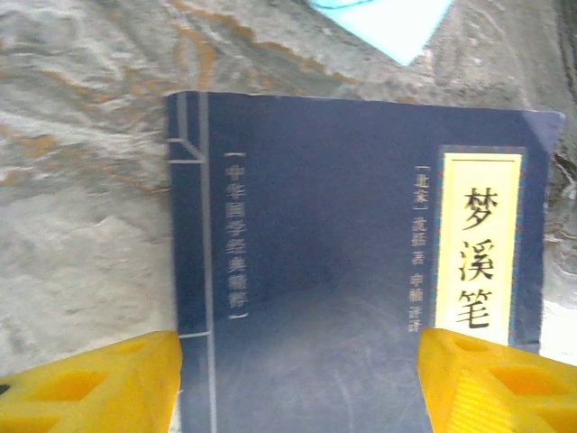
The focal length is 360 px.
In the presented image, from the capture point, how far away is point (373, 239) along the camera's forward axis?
0.367ft

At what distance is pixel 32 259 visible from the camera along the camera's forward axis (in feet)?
0.307

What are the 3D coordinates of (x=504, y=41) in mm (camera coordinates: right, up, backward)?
(81, 67, -134)

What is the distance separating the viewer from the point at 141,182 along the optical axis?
10.0 cm

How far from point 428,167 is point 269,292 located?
65 millimetres

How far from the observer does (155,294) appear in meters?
0.104

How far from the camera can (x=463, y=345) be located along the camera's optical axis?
0.079 meters

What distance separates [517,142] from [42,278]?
6.04 inches

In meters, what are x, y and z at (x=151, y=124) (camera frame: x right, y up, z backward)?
(-0.040, 0.026, -0.099)

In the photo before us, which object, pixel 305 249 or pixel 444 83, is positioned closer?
pixel 305 249

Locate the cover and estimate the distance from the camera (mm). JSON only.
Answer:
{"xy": [343, 244], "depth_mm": 109}

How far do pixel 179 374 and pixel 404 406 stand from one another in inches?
3.02

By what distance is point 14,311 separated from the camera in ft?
0.307

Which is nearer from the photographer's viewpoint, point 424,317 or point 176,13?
point 176,13

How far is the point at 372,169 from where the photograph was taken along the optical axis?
0.109m

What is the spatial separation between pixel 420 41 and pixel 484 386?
110 mm

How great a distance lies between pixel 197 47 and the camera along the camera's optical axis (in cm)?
10.0

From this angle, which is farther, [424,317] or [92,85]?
[424,317]
